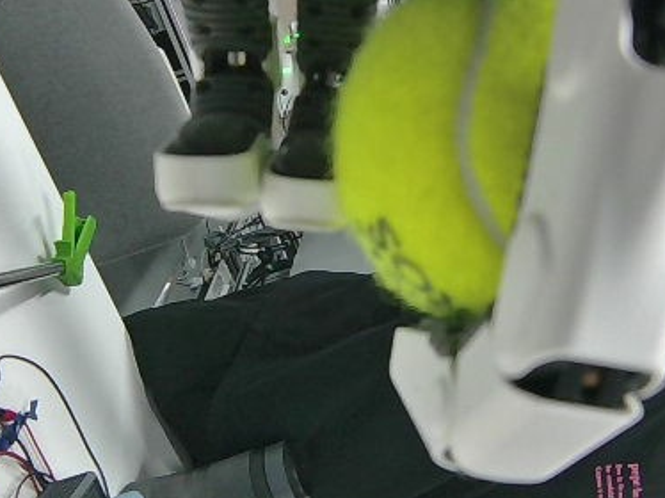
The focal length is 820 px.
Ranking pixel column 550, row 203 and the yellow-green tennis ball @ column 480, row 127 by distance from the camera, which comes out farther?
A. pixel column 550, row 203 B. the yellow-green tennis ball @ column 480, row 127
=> B.
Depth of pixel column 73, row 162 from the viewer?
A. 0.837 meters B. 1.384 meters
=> B.
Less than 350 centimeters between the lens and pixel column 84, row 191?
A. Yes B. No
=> A.
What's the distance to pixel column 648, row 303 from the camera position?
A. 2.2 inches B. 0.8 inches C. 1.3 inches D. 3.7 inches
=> D.
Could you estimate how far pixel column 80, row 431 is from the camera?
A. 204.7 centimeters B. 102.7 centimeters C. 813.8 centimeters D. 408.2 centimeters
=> B.
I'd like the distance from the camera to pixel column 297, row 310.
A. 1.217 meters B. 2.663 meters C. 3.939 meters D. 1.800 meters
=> A.
